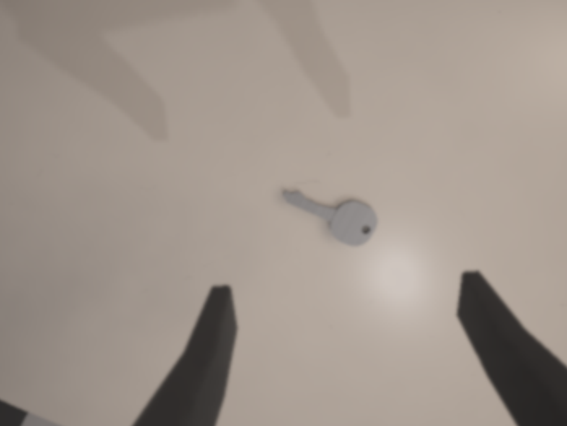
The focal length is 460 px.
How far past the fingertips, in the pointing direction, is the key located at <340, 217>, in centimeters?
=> about 7.3 cm
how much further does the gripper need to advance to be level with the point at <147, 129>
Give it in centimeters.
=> about 7.2 cm
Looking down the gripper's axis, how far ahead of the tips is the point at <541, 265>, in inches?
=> about 3.3 in
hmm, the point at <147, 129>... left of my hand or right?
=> left
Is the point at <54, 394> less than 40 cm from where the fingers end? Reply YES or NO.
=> YES
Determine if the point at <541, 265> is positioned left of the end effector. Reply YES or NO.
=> NO
